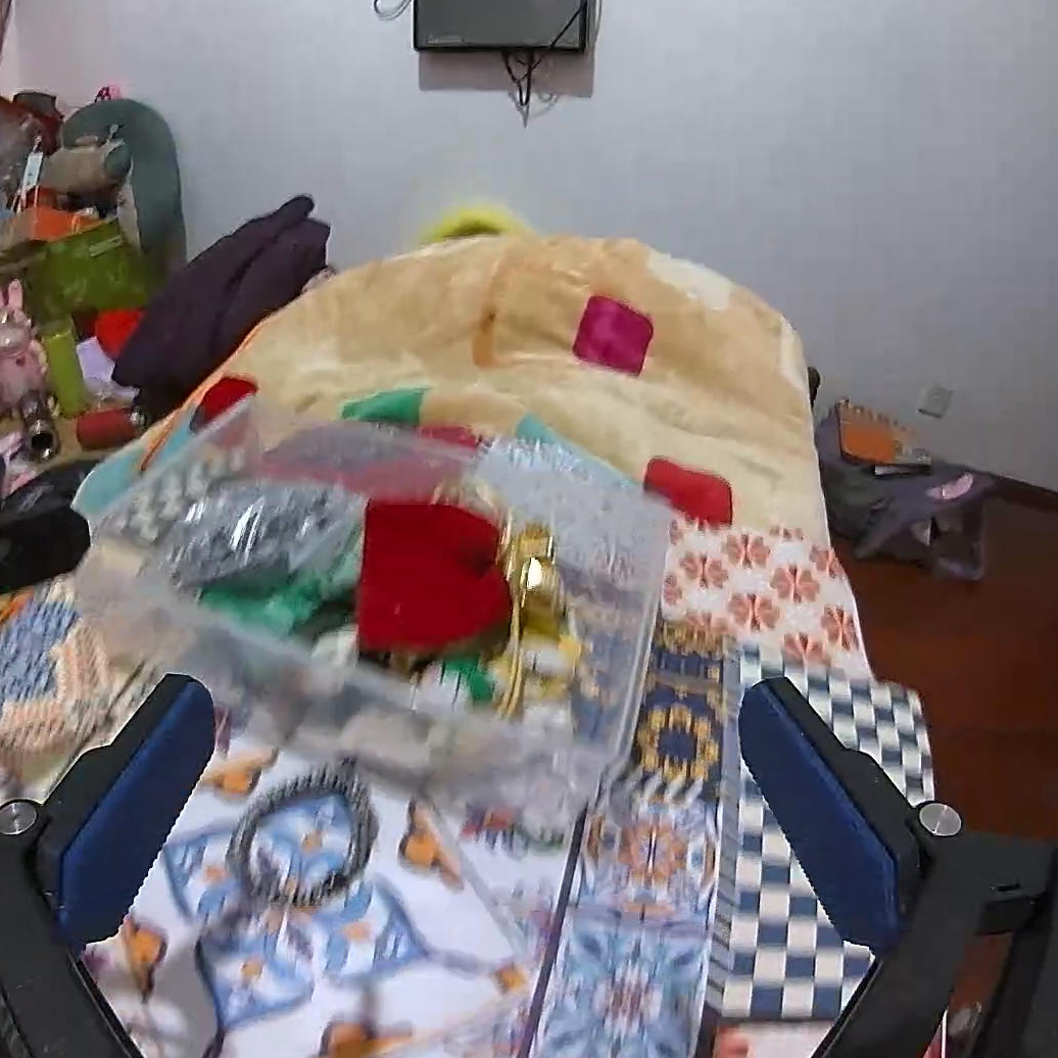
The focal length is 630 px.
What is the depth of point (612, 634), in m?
0.338
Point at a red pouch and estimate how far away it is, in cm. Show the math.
Pixel: (425, 573)
Opposite edges: (360, 576), (506, 580)
Apparent span = √((506 - 360)² + (580 - 576)²) = 146 px
Actual span ≈ 6.3 cm
Distance = focal length × actual span / apparent span = 630 × 6.3 / 146 = 27.2 cm
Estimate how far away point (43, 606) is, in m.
0.315
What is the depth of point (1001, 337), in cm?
119.6
